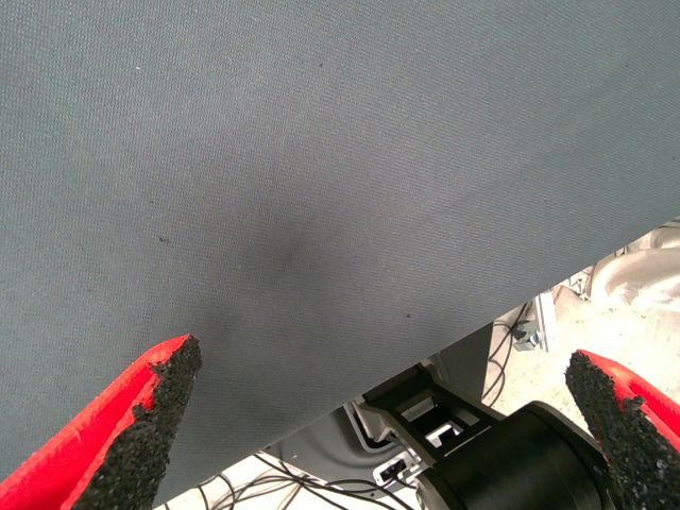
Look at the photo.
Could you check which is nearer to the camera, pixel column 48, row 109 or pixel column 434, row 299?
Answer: pixel column 48, row 109
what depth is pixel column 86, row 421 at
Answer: 6.8 cm
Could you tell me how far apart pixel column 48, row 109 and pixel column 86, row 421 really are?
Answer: 9.7 cm
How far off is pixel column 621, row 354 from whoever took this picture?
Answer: 144.7 cm
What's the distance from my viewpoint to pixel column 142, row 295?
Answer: 13.6 cm
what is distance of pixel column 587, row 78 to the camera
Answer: 17.6 cm
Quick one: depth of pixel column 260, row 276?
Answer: 14.8 cm
